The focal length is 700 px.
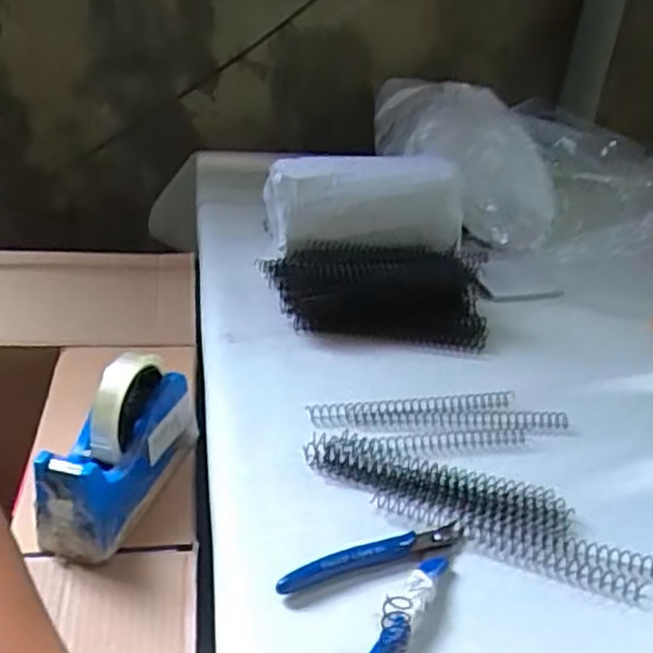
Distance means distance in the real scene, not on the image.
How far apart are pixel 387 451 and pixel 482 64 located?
90.3 cm

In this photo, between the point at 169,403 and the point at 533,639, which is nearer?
the point at 533,639

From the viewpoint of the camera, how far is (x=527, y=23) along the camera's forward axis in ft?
3.697

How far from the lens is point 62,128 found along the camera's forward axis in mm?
1090

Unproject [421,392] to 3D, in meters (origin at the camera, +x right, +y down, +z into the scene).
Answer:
(0.072, 0.050, 0.527)

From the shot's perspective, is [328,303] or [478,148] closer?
[328,303]

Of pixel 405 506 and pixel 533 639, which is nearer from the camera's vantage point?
pixel 533 639

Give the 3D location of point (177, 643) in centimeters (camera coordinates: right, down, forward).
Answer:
(-11.0, 23.4, 51.3)

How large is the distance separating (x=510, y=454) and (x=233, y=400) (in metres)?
0.205

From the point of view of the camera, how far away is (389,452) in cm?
47.0

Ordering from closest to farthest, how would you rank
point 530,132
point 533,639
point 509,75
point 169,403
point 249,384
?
1. point 533,639
2. point 249,384
3. point 169,403
4. point 530,132
5. point 509,75

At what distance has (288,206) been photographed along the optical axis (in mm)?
652

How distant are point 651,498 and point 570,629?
0.406 feet

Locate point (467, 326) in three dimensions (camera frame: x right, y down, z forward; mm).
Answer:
(125, 0, 614)

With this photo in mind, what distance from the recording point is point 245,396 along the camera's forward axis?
525mm

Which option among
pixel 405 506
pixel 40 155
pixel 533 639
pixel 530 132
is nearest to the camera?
pixel 533 639

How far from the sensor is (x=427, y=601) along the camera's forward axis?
36.9 centimetres

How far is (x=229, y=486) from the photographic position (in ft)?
1.468

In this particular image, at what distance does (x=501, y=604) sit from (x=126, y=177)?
83.9 centimetres

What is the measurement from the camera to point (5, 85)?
3.464 feet

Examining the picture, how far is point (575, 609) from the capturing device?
392 mm

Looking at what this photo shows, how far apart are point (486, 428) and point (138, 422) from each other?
0.275 metres

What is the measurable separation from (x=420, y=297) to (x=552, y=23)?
796 millimetres
